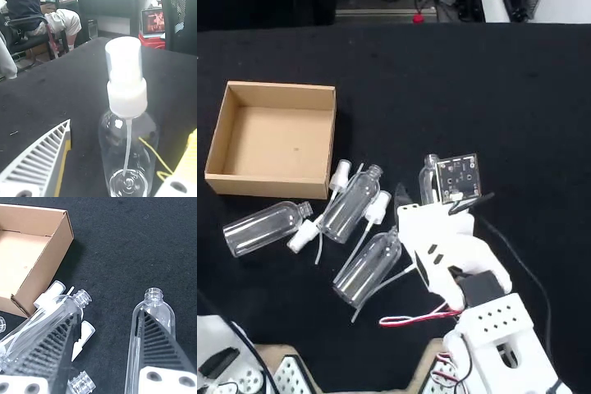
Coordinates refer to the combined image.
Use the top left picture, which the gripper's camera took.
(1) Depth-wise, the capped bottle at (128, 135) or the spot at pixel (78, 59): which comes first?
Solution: Looks like the capped bottle at (128, 135).
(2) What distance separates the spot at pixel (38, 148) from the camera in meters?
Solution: 0.100m or so.
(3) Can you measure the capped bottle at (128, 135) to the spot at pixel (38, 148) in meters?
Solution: Roughly 0.051m.
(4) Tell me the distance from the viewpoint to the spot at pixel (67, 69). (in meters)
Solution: The depth is 0.409m.
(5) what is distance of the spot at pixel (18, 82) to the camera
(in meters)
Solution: It's roughly 0.382m from the lens.
